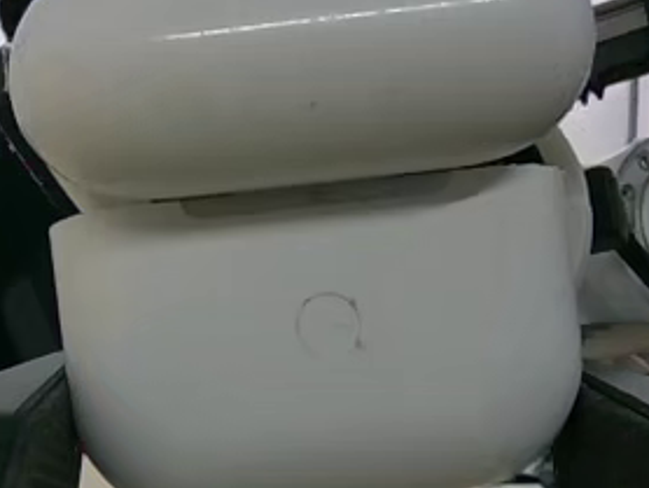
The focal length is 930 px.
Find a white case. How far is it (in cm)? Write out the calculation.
Pixel: (344, 342)
Endpoints: (68, 373), (575, 319)
Size in pixels = √((575 − 68)² + (373 − 319)²) = 510 px
Physical size ≈ 4.9 cm
Depth = focal length × physical size / size in pixels = 930 × 4.9 / 510 = 8.9 cm
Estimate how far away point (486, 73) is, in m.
0.076
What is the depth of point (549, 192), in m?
0.087
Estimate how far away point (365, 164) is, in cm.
8.1
